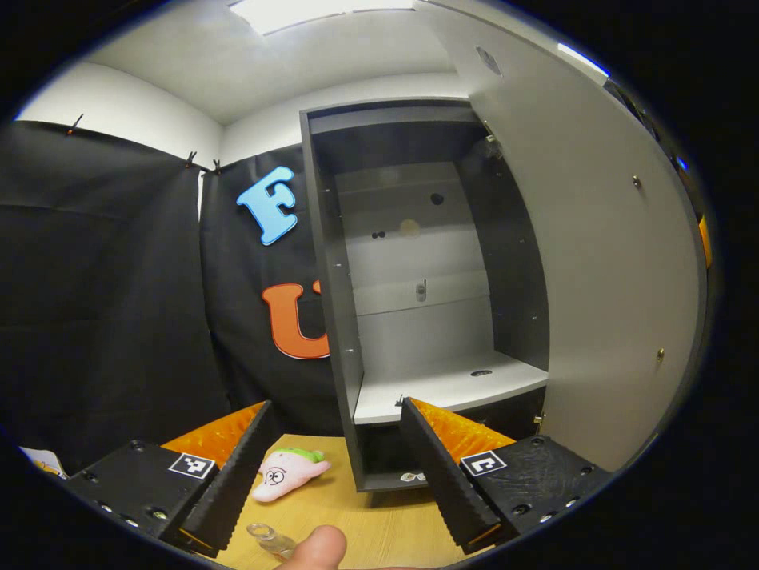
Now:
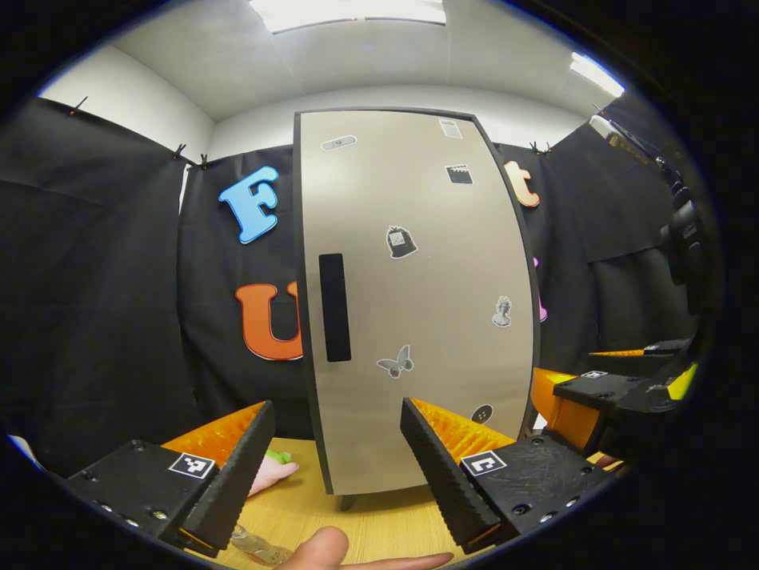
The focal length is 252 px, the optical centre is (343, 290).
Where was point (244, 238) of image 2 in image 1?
[266, 240]
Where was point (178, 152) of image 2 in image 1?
[190, 160]
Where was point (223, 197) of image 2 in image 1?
[241, 200]
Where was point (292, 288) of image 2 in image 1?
[316, 286]
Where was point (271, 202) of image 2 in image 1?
[289, 201]
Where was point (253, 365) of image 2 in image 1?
[284, 365]
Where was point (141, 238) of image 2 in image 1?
[163, 248]
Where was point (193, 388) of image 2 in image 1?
[226, 392]
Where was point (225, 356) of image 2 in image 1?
[256, 357]
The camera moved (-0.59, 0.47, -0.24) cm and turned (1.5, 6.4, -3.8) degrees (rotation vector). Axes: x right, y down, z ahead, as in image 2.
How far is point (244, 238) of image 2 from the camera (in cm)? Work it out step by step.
Match in image 1: (266, 240)
Lens distortion: too large to triangulate
Estimated depth ≈ 83.8 cm
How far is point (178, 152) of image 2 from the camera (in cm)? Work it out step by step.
Match in image 1: (190, 160)
Lens distortion: too large to triangulate
Estimated depth ≈ 77.8 cm
